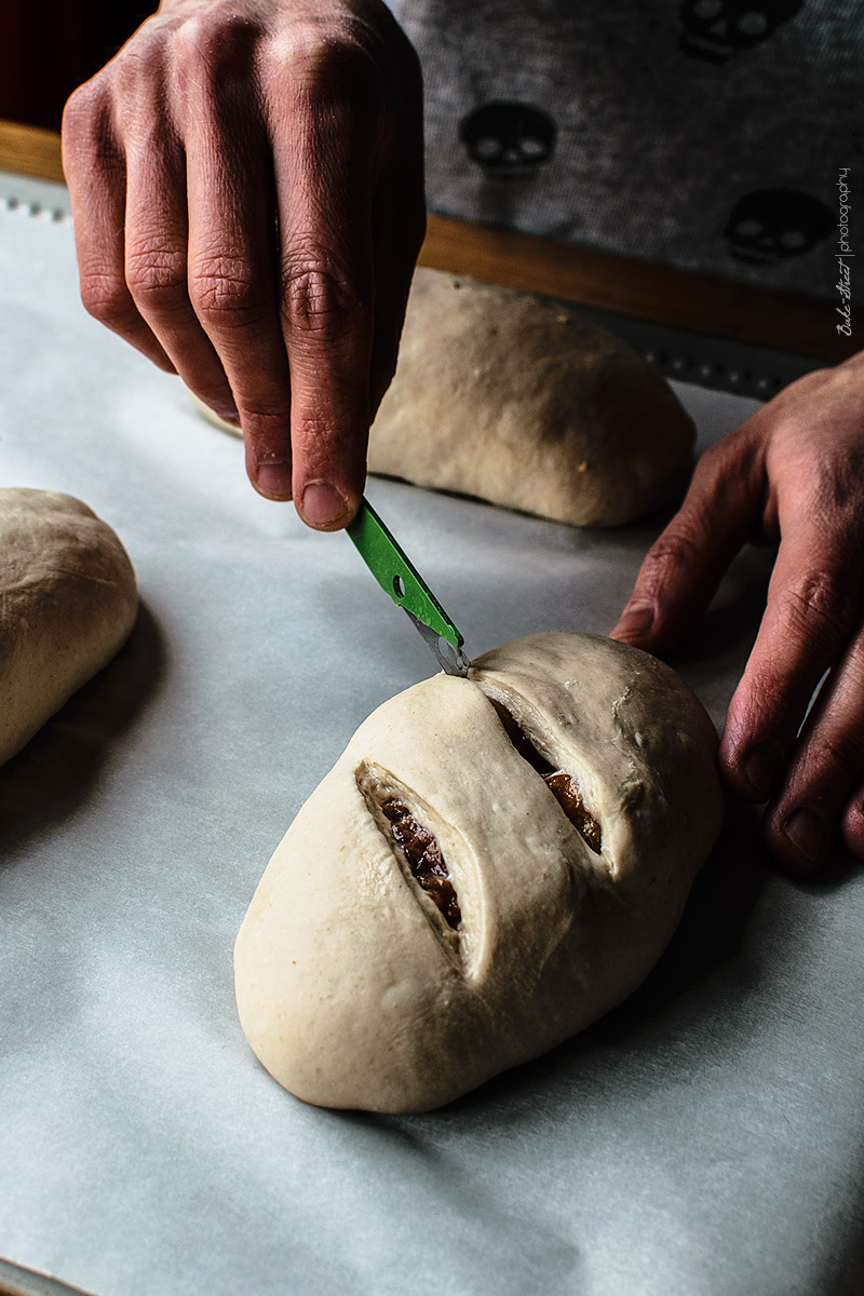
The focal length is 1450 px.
The oval dough loaf at pixel [502, 868] has a depth from the camera of 28.9 centimeters.
A straight line from the surface at [218, 194] to the oval dough loaf at pixel [502, 868] would be 15.0 centimeters long.
In camera coordinates, the surface at [323, 1050] has a depth of 27.9 centimeters.
